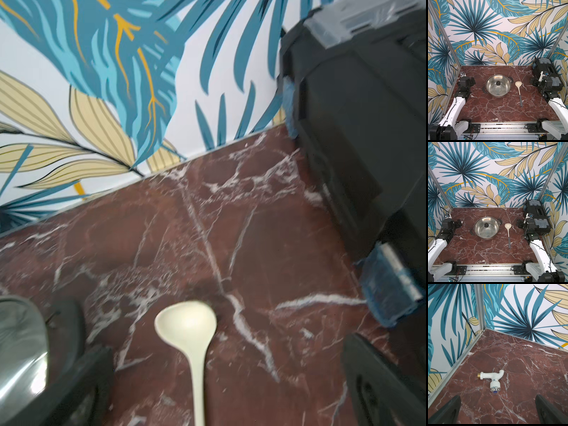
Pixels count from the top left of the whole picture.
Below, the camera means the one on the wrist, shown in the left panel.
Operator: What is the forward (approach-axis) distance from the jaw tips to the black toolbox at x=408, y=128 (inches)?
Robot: 4.8
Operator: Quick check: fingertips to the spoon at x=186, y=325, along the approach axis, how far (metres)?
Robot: 0.149
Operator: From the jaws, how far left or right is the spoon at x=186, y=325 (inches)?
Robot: left by 2.1
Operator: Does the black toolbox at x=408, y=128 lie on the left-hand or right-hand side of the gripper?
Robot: right
